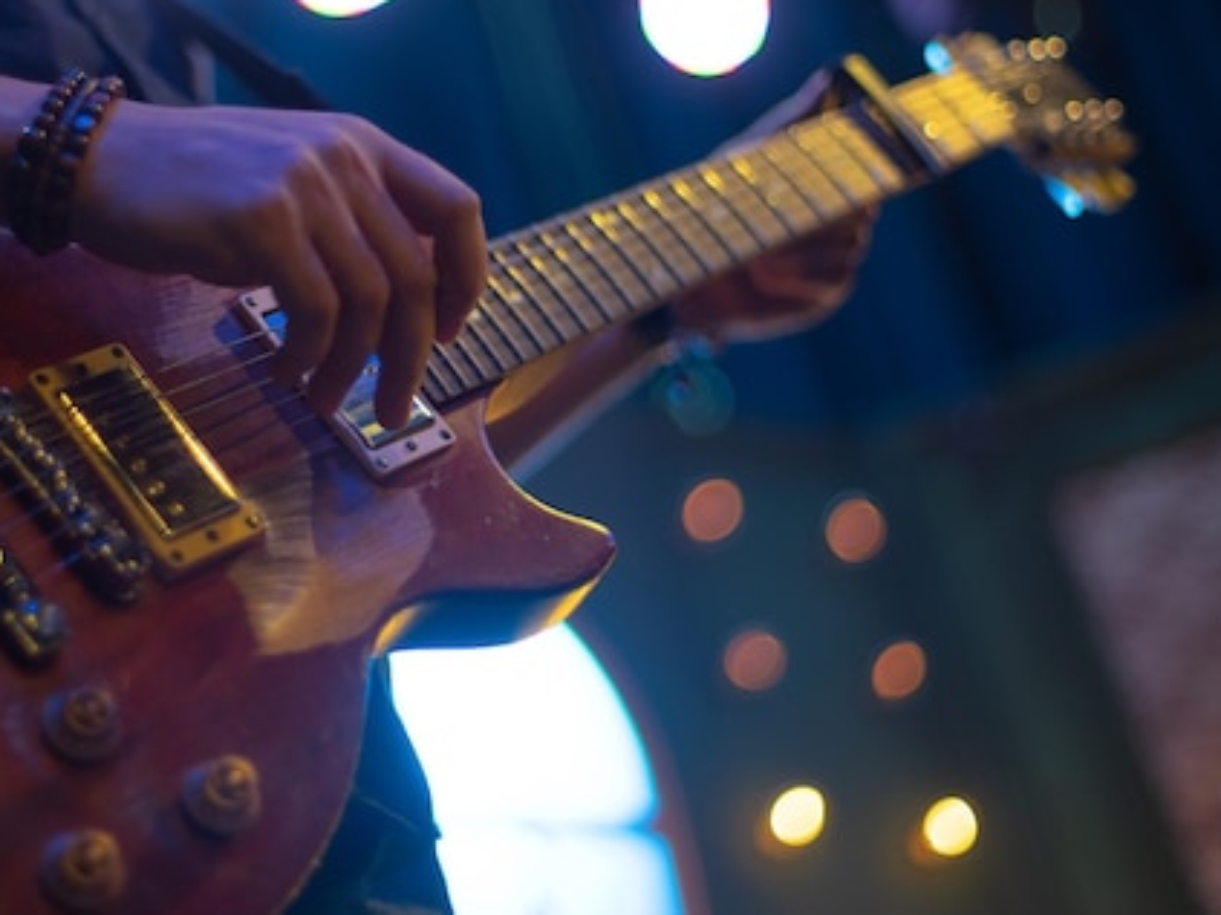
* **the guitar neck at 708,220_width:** 5.7 centimeters.
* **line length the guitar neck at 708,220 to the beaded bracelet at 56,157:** 48.5 centimeters.
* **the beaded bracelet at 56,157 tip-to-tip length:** 6.6 centimeters.
